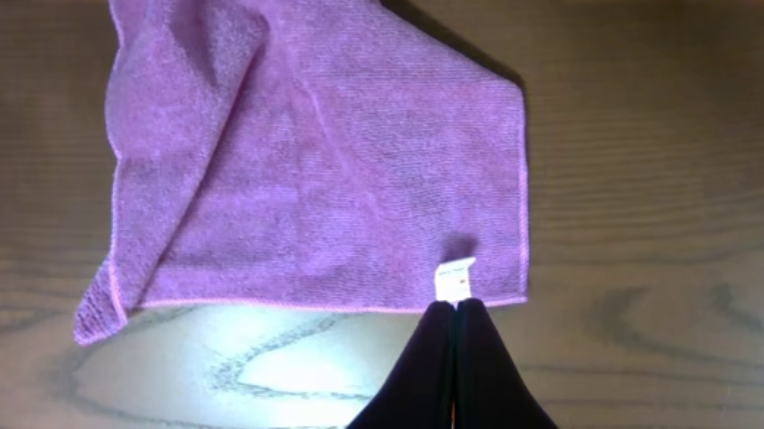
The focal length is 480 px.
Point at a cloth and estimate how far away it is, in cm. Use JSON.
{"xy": [316, 135], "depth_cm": 27.5}
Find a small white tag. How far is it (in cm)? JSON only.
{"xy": [452, 275], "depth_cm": 28.1}
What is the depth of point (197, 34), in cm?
24.2
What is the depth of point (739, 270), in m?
0.305
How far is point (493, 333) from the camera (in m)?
0.076
